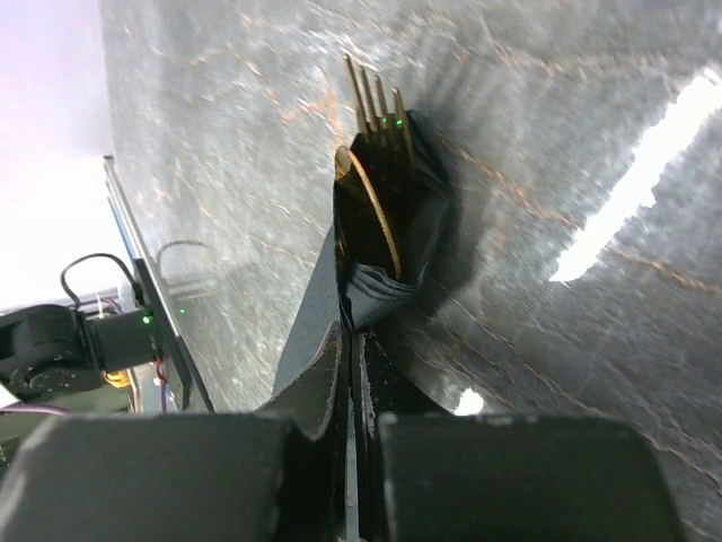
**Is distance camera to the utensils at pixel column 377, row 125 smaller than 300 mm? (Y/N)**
Y

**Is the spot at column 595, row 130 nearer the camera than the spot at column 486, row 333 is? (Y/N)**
Y

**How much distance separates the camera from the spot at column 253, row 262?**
246 mm

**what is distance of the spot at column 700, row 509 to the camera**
84 mm

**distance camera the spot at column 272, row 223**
215 mm

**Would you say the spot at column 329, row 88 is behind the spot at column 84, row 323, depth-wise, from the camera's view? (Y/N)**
N

